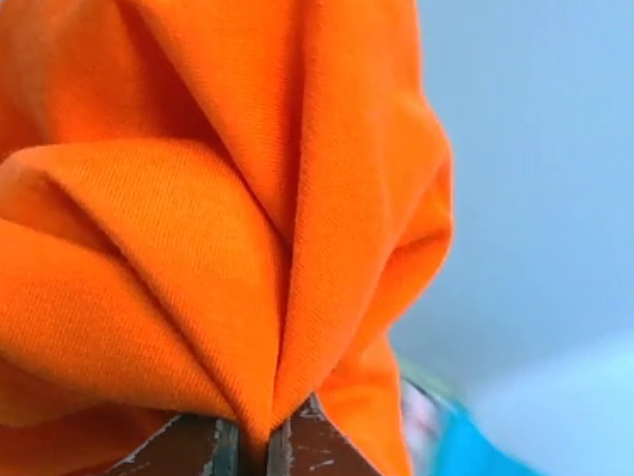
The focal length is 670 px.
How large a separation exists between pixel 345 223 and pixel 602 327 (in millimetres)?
950

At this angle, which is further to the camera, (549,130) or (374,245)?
(549,130)

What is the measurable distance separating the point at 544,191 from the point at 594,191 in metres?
0.053

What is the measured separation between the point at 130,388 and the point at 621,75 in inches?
23.91

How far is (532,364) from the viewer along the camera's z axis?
41.43 inches

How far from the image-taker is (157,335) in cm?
10.1

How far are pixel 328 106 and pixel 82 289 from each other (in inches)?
1.98

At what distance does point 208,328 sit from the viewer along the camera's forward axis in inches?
3.97

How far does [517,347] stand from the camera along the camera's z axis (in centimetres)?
100.6

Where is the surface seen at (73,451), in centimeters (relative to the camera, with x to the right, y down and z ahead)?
(-5.0, 4.4, 13.3)

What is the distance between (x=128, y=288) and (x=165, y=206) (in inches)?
0.58

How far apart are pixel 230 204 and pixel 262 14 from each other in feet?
0.114

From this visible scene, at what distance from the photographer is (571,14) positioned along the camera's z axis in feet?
1.823

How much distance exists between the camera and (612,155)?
2.243 feet

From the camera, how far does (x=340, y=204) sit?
0.112 m

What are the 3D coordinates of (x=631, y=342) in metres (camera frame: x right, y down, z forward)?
(0.460, 0.153, 0.974)

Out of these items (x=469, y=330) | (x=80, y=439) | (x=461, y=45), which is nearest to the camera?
(x=80, y=439)

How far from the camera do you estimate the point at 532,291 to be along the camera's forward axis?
88.0 cm

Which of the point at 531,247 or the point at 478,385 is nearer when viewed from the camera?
the point at 531,247

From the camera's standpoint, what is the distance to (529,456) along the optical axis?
100.0 cm

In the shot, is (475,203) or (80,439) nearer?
(80,439)

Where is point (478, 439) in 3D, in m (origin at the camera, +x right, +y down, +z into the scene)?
(0.215, 0.269, 0.875)

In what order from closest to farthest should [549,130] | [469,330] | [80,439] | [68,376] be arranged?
[68,376] < [80,439] < [549,130] < [469,330]
